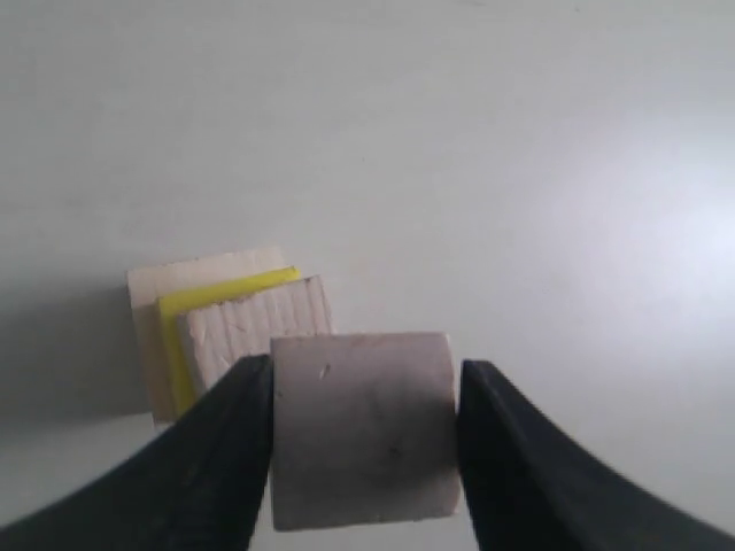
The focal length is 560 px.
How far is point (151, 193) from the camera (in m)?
0.371
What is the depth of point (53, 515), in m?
0.064
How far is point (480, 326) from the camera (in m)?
0.453
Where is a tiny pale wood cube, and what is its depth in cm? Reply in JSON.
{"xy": [225, 332], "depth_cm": 19.3}
